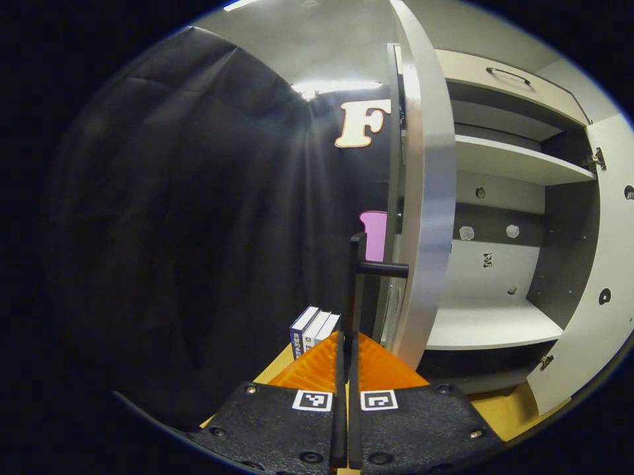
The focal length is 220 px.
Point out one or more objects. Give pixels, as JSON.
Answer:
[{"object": "yellow bench", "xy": [507, 415]}, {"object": "shoe cabinet", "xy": [494, 323]}]

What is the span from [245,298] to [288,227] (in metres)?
0.356

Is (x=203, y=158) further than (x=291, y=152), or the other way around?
(x=291, y=152)

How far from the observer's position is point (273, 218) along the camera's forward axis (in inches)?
29.90

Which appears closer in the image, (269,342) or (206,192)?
(206,192)

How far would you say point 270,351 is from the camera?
0.778 metres

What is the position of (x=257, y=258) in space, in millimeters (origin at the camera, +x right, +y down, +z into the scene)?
(-226, 87, 767)

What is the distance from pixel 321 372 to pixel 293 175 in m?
0.783

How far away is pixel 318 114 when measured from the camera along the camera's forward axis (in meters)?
0.741

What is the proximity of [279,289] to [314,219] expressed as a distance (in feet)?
1.048

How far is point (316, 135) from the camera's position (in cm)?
74.9

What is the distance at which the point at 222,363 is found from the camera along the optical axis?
0.682 meters

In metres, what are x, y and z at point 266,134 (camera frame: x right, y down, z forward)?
(-0.222, -0.473, 0.758)

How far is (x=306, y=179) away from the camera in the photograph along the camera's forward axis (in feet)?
2.549

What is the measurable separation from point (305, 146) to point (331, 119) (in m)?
0.165

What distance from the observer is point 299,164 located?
78.8cm

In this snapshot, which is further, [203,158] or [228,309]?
[228,309]

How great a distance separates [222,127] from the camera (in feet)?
2.076
